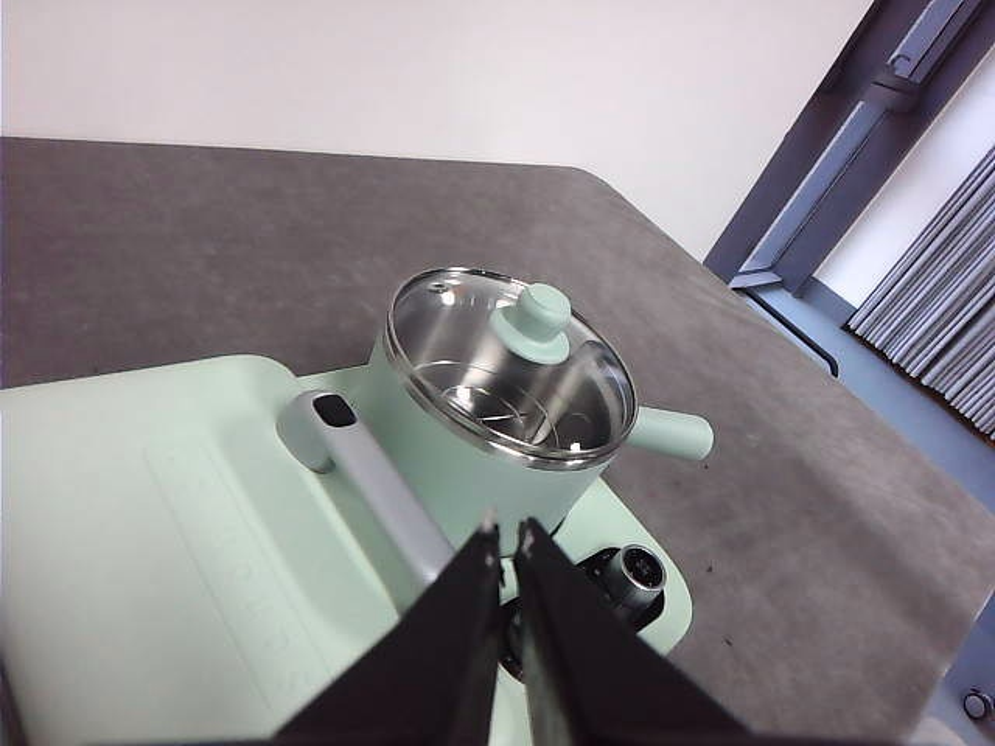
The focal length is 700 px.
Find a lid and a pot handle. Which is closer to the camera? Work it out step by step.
Lid: pixel (495, 353), depth ~ 39.8 cm
Pot handle: pixel (675, 434), depth ~ 47.1 cm
Compare the depths: 39.8 < 47.1
Closer: lid
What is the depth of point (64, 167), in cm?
59.7
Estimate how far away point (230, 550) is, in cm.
30.7
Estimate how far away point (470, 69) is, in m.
0.873
